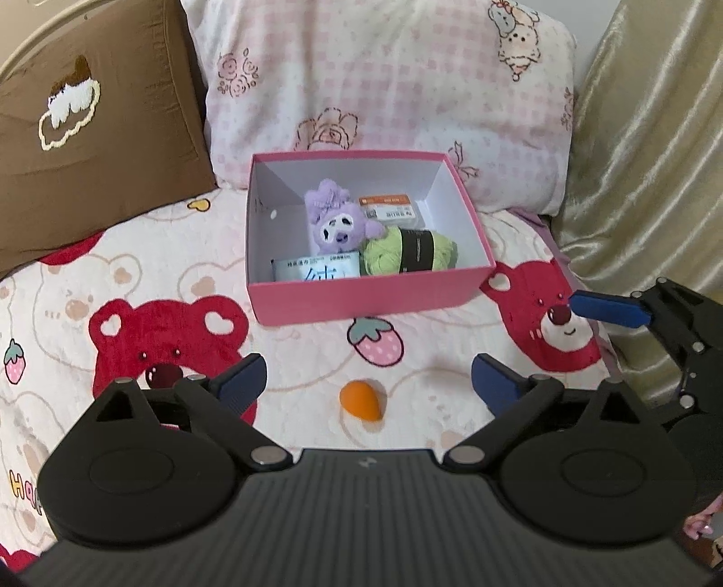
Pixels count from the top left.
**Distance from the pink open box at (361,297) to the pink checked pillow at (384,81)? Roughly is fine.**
12 in.

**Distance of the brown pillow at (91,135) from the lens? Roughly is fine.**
13 in.

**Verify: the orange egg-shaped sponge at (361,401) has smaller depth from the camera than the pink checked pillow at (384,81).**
Yep.

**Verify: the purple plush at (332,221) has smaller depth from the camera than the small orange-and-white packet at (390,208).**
Yep.

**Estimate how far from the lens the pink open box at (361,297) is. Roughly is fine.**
15 in.

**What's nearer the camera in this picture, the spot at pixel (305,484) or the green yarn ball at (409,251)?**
The spot at pixel (305,484).

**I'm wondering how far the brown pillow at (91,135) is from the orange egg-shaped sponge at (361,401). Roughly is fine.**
20 in.

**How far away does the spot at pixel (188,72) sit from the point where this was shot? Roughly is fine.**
15 in.

